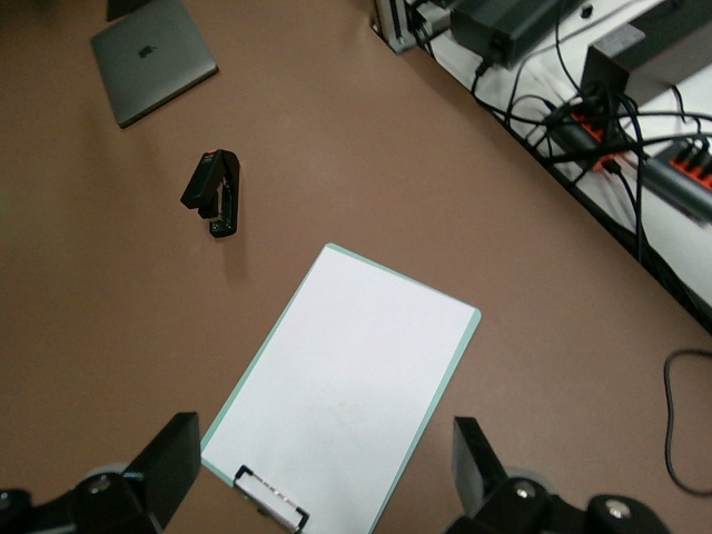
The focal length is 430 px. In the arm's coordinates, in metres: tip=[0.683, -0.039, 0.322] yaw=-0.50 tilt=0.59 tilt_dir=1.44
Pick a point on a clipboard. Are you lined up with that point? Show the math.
Clipboard: at (315, 434)
Spot straight below the gripper: (420, 450)
Gap right in the image ≈ -0.116 m
Gap up in the image ≈ 0.020 m
Image right, in the arm's axes = (cos(yaw), sin(yaw)) = (cos(-0.50), sin(-0.50)) = (0.878, -0.479)
Image up, in the arm's axes = (-sin(yaw), cos(yaw)) = (0.479, 0.878)
Move = gap right × image right + gap up × image up = -0.116 × (0.878, -0.479) + 0.020 × (0.479, 0.878) = (-0.092, 0.073) m
Goal = tip + move = (0.683, -0.039) + (-0.092, 0.073) = (0.591, 0.034) m
Length of the move = √((-0.092)² + 0.073²) = 0.117 m
Lined up (within 0.02 m)? 0.117 ≥ 0.02, so no
